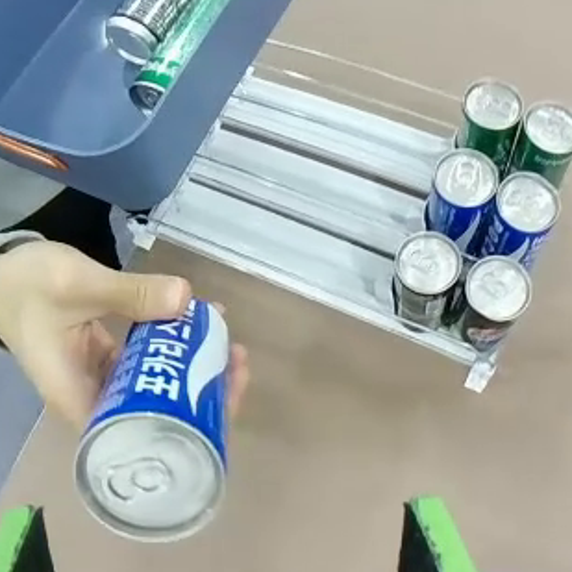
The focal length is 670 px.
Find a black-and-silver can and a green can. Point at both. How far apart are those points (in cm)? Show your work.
Black-and-silver can: pixel (428, 263), depth: about 49.8 cm
Green can: pixel (550, 130), depth: about 48.9 cm
Offset in the image plane: about 15.6 cm
Depth offset = 49.8 - 48.9 = 0.9 cm
Straight-line distance = sqrt(offset in the image plane^2 + depth offset^2) = sqrt(15.6^2 + 0.9^2) = 15.6 cm
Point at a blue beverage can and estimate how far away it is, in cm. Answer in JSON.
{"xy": [465, 176], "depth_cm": 49.4}
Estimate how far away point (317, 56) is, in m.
0.721
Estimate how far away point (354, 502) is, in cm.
57.1
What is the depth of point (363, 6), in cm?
73.1
